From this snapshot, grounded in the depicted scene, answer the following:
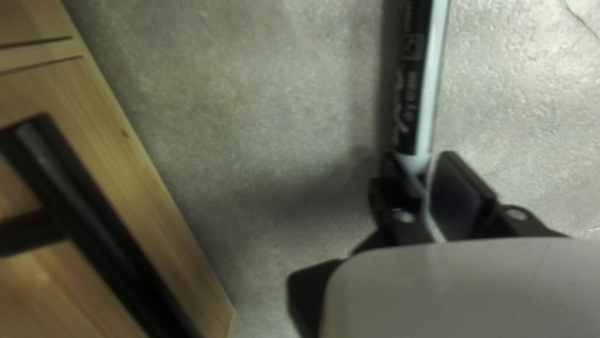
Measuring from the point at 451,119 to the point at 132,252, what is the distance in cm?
14.4

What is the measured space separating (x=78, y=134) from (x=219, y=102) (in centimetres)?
5.9

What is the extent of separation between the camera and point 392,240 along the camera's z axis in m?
0.11

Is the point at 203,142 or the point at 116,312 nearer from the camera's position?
the point at 116,312

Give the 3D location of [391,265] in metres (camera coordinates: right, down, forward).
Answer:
(0.023, 0.022, 0.081)

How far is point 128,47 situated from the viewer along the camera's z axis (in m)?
0.15

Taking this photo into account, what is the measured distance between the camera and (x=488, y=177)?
0.565 feet

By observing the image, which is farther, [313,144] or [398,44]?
[313,144]

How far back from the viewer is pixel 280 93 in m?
0.15

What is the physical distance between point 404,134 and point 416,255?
7.7cm

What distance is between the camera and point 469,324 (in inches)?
2.65

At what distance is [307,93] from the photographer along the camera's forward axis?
0.15 m

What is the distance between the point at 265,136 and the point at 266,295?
0.342 ft

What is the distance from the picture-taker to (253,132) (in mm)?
164

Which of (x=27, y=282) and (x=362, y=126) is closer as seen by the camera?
(x=27, y=282)

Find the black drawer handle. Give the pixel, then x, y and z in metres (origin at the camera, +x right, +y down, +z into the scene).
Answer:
(82,213), at (-0.051, 0.009, 0.079)

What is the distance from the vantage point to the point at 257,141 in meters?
0.17

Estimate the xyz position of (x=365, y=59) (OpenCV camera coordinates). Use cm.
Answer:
(3.0, -5.1, 14.8)

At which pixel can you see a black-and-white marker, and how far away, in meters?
[420, 94], 0.141 meters
